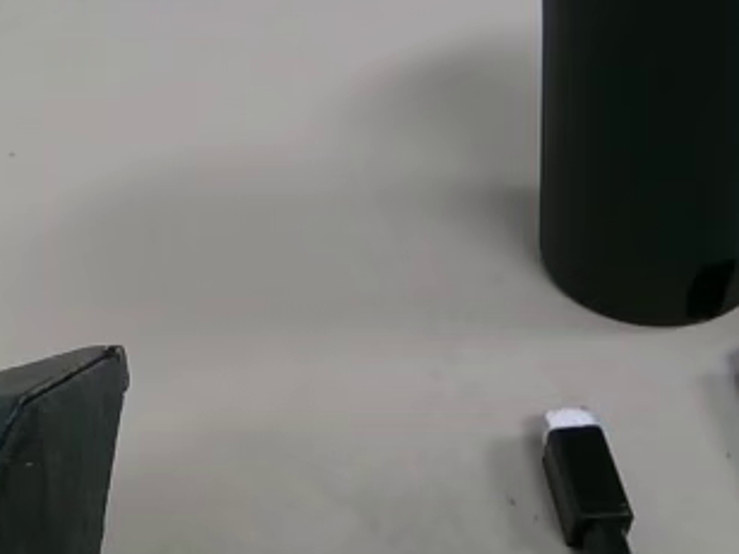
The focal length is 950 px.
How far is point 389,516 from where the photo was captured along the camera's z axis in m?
0.183

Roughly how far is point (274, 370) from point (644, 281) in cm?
8.5

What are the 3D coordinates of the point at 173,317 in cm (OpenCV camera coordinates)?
(-4.7, 1.0, 22.7)

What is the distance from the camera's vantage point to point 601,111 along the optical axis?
193 millimetres

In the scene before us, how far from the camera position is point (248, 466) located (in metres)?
0.193

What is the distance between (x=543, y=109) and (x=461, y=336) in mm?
55

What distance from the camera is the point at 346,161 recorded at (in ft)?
0.887

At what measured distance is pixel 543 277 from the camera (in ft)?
0.768

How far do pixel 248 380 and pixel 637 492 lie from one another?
0.085 metres

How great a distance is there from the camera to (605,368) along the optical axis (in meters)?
0.211

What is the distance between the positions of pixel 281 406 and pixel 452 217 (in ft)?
0.250

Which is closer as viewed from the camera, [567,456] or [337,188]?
[567,456]

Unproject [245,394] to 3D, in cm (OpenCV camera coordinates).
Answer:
(-2.7, 2.6, 20.8)

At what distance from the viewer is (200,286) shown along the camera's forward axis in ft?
0.770

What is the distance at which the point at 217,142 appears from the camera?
0.280m

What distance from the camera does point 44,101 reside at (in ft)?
0.999

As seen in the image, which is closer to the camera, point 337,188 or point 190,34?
point 337,188

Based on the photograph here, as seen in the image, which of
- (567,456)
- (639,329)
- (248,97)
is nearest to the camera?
(567,456)

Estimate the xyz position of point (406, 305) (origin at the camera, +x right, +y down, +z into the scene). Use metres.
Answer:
(0.009, 0.007, 0.228)

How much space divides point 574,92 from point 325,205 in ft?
0.273

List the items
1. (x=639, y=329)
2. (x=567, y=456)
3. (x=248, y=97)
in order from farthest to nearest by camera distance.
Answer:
(x=248, y=97), (x=639, y=329), (x=567, y=456)

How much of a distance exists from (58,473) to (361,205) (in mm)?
180

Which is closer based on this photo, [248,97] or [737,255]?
[737,255]
